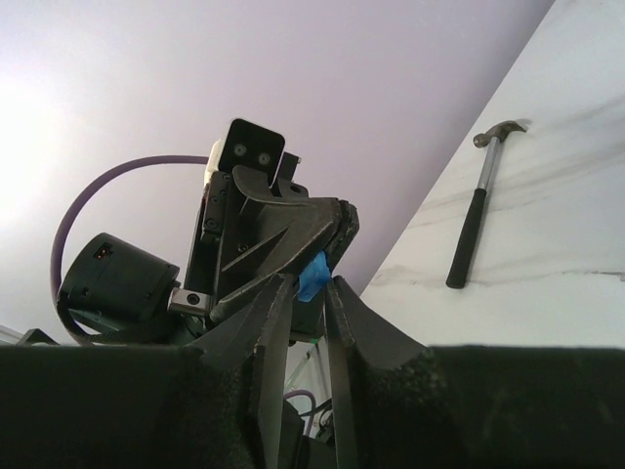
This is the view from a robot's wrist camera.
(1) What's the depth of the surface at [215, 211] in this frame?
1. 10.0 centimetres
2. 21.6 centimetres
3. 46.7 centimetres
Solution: 2
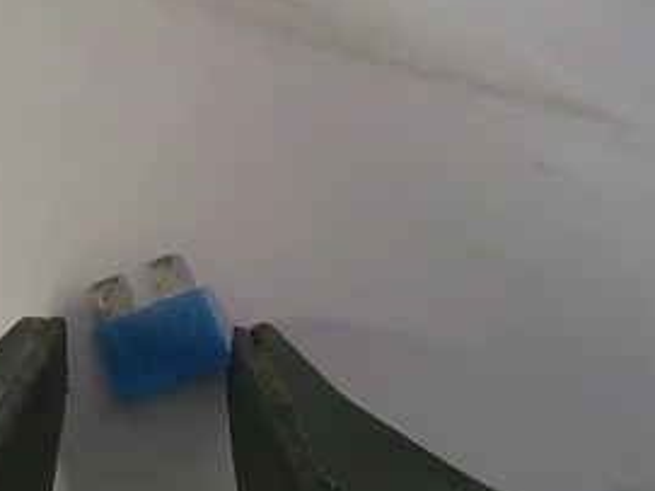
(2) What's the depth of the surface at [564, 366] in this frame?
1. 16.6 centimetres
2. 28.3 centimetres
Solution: 1
